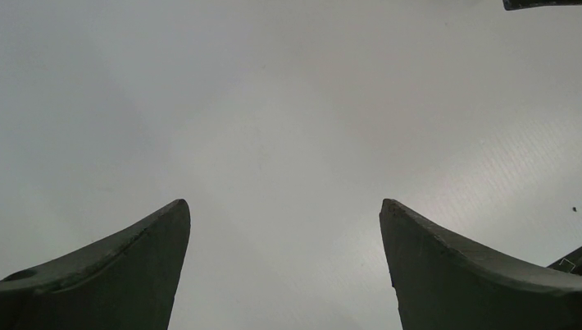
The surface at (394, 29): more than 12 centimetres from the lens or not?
Yes.
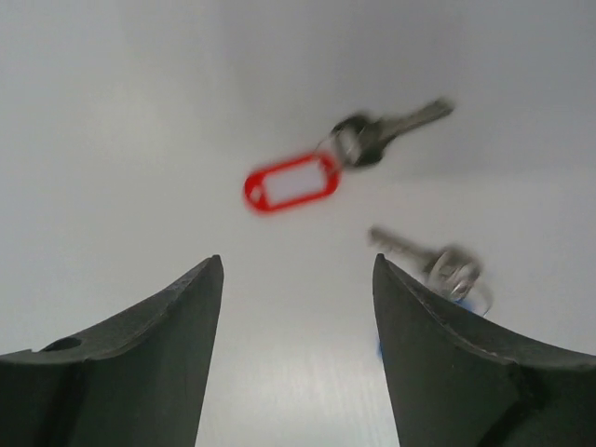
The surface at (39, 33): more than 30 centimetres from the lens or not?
No.
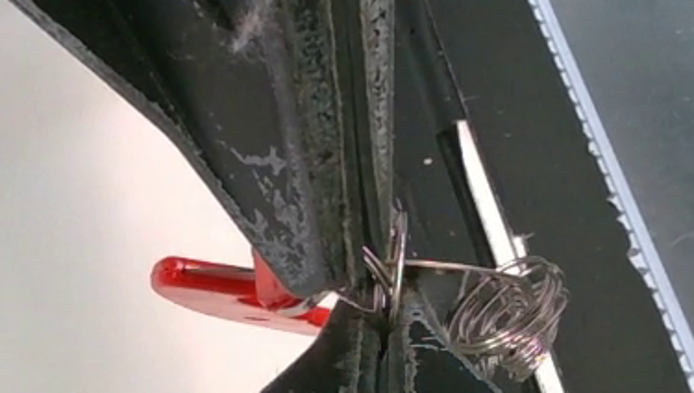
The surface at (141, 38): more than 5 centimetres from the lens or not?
Yes.
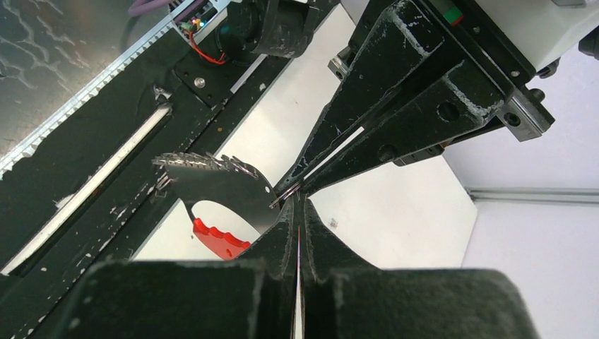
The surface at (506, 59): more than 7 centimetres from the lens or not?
Yes.
